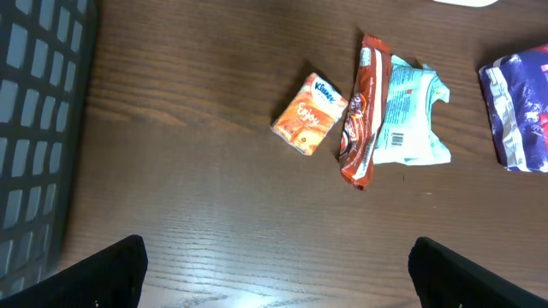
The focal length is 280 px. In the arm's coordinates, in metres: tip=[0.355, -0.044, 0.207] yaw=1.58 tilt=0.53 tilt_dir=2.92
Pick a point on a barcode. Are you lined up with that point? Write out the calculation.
Barcode: pixel (396, 135)
Going straight down, the gripper lands at: (248, 196)
Offset right in the image ≈ 0.155 m
Offset up in the image ≈ 0.068 m
Image right, in the arm's axes = (cos(yaw), sin(yaw)) = (cos(1.58), sin(1.58)) = (-0.009, 1.000)
Image up, in the arm's axes = (-sin(yaw), cos(yaw)) = (-1.000, -0.009)
Move = offset right × image right + offset up × image up = 0.155 × (-0.009, 1.000) + 0.068 × (-1.000, -0.009) = (-0.069, 0.154) m
Goal = tip + move = (0.355, -0.044) + (-0.069, 0.154) = (0.286, 0.110) m
Distance to move = √((-0.069)² + 0.154²) = 0.169 m
Lined up (within 0.02 m)? 0.169 ≥ 0.02, so no
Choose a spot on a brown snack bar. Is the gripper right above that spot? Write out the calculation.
Brown snack bar: pixel (368, 102)
Going straight down, the gripper lands at: (248, 196)
Offset right in the image ≈ 0.124 m
Offset up in the image ≈ 0.103 m
Image right, in the arm's axes = (cos(yaw), sin(yaw)) = (cos(1.58), sin(1.58)) = (-0.009, 1.000)
Image up, in the arm's axes = (-sin(yaw), cos(yaw)) = (-1.000, -0.009)
Move = offset right × image right + offset up × image up = 0.124 × (-0.009, 1.000) + 0.103 × (-1.000, -0.009) = (-0.104, 0.123) m
Goal = tip + move = (0.355, -0.044) + (-0.104, 0.123) = (0.251, 0.079) m
Distance to move = √((-0.104)² + 0.123²) = 0.161 m
Lined up (within 0.02 m)? 0.161 ≥ 0.02, so no
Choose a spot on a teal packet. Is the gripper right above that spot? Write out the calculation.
Teal packet: pixel (409, 145)
Going straight down, the gripper lands at: (248, 196)
Offset right in the image ≈ 0.167 m
Offset up in the image ≈ 0.056 m
Image right, in the arm's axes = (cos(yaw), sin(yaw)) = (cos(1.58), sin(1.58)) = (-0.009, 1.000)
Image up, in the arm's axes = (-sin(yaw), cos(yaw)) = (-1.000, -0.009)
Move = offset right × image right + offset up × image up = 0.167 × (-0.009, 1.000) + 0.056 × (-1.000, -0.009) = (-0.058, 0.166) m
Goal = tip + move = (0.355, -0.044) + (-0.058, 0.166) = (0.297, 0.122) m
Distance to move = √((-0.058)² + 0.166²) = 0.176 m
Lined up (within 0.02 m)? 0.176 ≥ 0.02, so no
